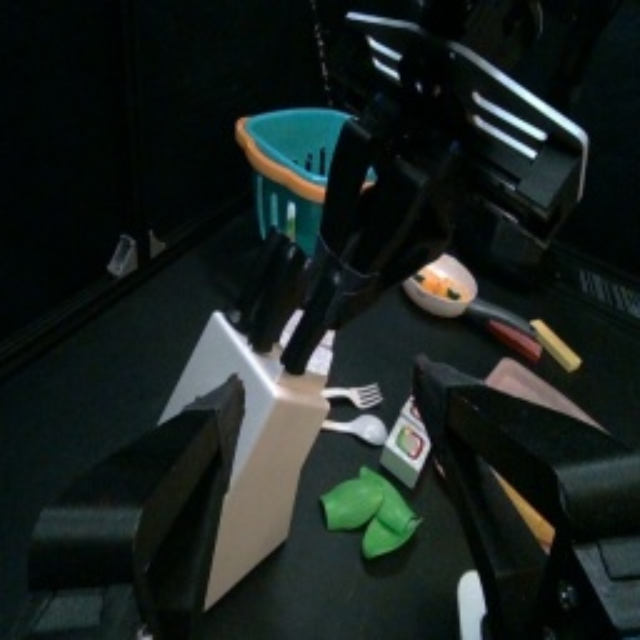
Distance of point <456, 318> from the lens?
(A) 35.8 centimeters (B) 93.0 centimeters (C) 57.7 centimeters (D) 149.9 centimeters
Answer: C
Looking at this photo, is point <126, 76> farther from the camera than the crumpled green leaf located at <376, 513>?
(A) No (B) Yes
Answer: B
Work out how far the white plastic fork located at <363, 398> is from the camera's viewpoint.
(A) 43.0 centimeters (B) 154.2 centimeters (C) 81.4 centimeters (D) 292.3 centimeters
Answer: A
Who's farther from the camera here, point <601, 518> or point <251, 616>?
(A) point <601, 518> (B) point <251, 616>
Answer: B
